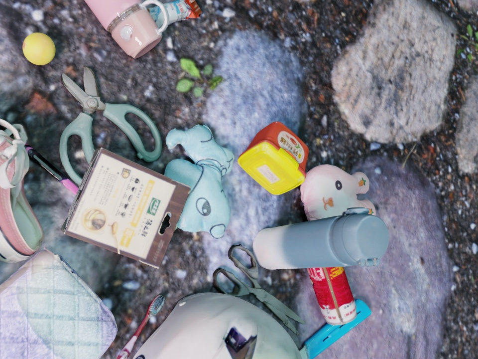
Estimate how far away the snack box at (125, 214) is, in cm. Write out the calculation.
Edges: (79, 186), (176, 228)
Real size across the line of sight: about 13.4 cm
Size in the image = sqrt((176 - 79)^2 + (228 - 186)^2) = 106 px
Focal length: about 460 px
Distance = focal length * real size / size in the image = 460 * 13.4 / 106 = 58.2 cm
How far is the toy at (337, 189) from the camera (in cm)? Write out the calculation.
Edges: (300, 189), (369, 189)
Real size across the line of sight: about 11.4 cm
Size in the image = 369 - 300 = 69 px
Distance = focal length * real size / size in the image = 460 * 11.4 / 69 = 76.0 cm
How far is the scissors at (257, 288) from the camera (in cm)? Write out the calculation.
Edges: (220, 268), (304, 323)
Real size across the line of sight: about 14.8 cm
Size in the image = sqrt((304 - 220)^2 + (323 - 268)^2) = 100 px
Distance = focal length * real size / size in the image = 460 * 14.8 / 100 = 68.1 cm
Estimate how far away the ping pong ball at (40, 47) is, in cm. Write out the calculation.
Edges: (22, 48), (55, 48)
Real size across the line of sight: about 4.3 cm
Size in the image = 55 - 22 = 33 px
Distance = focal length * real size / size in the image = 460 * 4.3 / 33 = 59.9 cm
